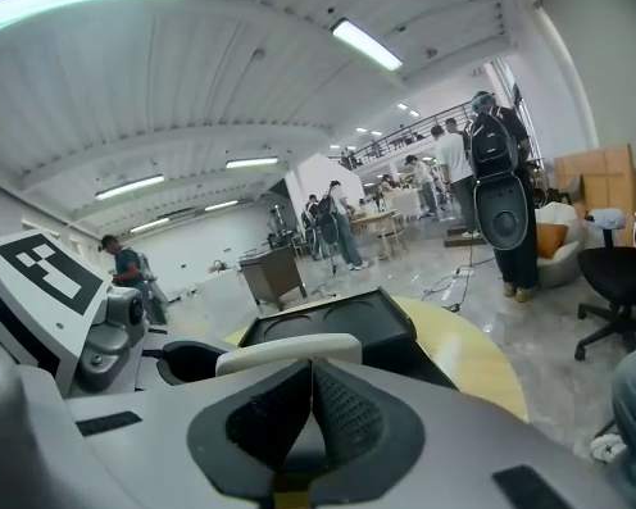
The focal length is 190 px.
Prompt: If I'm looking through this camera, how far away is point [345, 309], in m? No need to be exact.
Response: 0.34m

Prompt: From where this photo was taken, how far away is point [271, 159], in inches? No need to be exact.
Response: 158in

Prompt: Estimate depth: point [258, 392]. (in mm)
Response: 64mm

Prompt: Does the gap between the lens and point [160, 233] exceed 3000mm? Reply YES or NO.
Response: YES

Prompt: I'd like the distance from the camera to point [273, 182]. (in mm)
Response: 5042mm

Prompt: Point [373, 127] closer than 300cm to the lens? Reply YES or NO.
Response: NO

